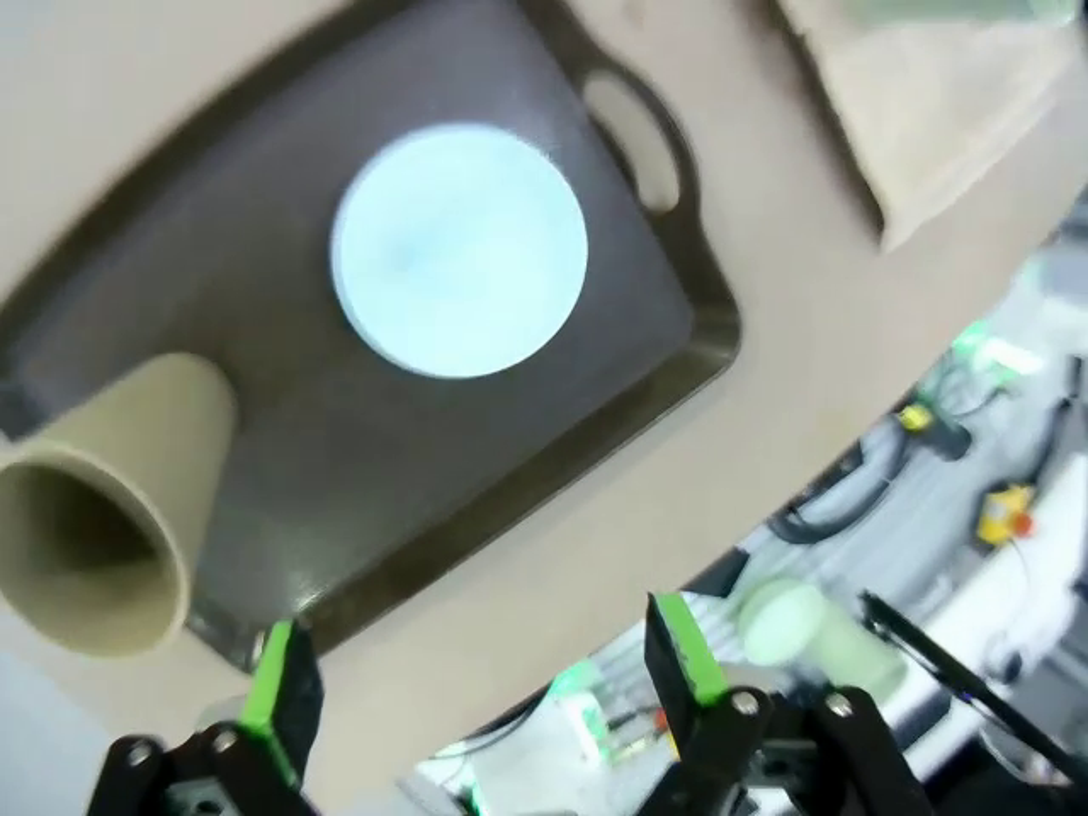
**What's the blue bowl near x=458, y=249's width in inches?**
4.6

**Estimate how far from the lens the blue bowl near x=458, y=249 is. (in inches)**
10.5

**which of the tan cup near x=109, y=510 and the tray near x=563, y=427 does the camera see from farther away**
tray

